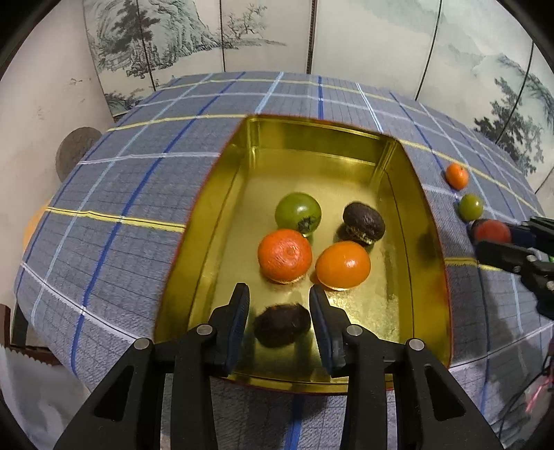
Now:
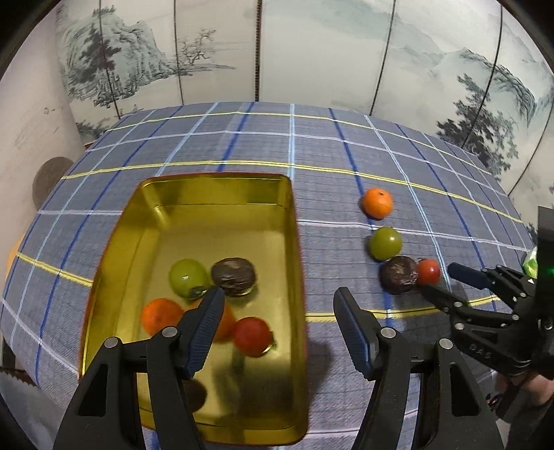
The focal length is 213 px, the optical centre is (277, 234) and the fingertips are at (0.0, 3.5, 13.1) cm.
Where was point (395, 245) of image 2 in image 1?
[478, 210]
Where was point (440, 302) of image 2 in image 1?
[509, 261]
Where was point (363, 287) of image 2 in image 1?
[461, 240]
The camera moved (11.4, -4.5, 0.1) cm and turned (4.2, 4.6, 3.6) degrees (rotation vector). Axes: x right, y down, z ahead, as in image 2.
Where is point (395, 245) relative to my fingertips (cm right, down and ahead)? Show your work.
Match in image 1: (478, 210)
Lens distortion: too large to triangulate
Depth by eye ~ 19.3 cm
Right of the camera ~ 12.0 cm
Down from the camera ~ 1.1 cm
From the fingertips = (right, down, depth) - fingertips = (12.0, 1.1, 19.3) - (0.0, 3.5, 13.1) = (12.0, -2.4, 6.2) cm
Between the fingers? no
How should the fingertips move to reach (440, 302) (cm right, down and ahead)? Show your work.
Match in image 1: (509, 261)
Lens distortion: too large to triangulate
Depth by eye ~ 14.1 cm
Right of the camera ~ 14.5 cm
Down from the camera ~ 6.0 cm
From the fingertips = (right, down, depth) - fingertips = (14.5, 6.0, 14.1) - (0.0, 3.5, 13.1) = (14.5, 2.5, 1.0) cm
Between the fingers? no
